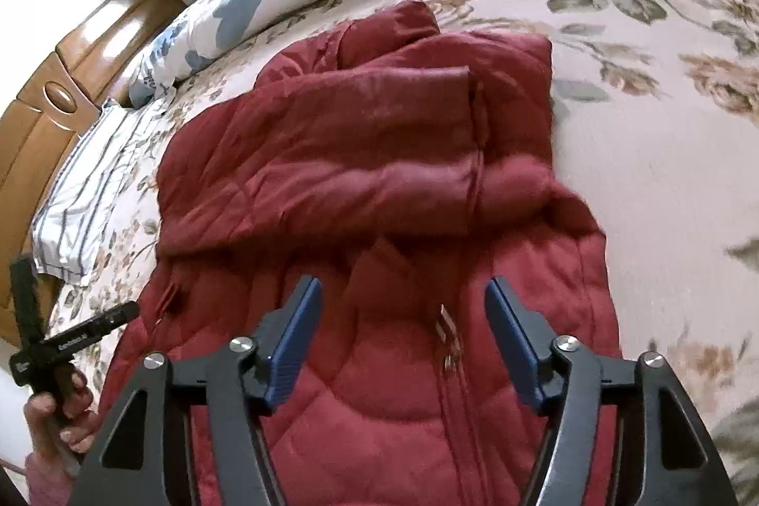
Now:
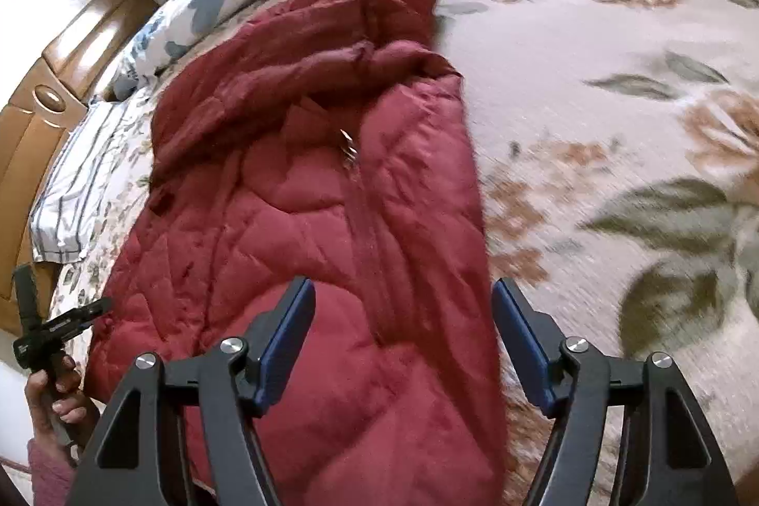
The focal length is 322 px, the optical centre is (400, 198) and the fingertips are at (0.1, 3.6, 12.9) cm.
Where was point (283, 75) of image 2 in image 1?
[346, 196]
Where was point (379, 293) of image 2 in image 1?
out of view
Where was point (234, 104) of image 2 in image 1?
[267, 219]
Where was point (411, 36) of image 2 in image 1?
[533, 147]
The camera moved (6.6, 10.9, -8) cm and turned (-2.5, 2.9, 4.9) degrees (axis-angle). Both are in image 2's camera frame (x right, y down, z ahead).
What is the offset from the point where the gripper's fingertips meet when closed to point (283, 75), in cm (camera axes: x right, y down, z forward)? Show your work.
In image 1: (346, 196)
Lens distortion: too large to triangulate
Estimated depth ≈ 27.0 cm
Right of the camera ≈ -10.9 cm
Down from the camera ≈ -11.5 cm
From the fingertips = (right, down, depth) - fingertips = (-10.9, -11.5, 27.0) - (0.1, 3.6, 12.9) = (-11.0, -15.1, 14.1) cm
Between the fingers? no
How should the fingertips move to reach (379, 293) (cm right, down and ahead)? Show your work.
In image 1: out of view, so can't triangulate
Estimated depth ≈ 17.1 cm
Right of the camera ≈ -1.2 cm
Down from the camera ≈ 5.2 cm
From the fingertips = (right, down, depth) - fingertips = (-1.2, 5.2, 17.1) - (0.1, 3.6, 12.9) = (-1.3, 1.6, 4.2) cm
Between the fingers? no
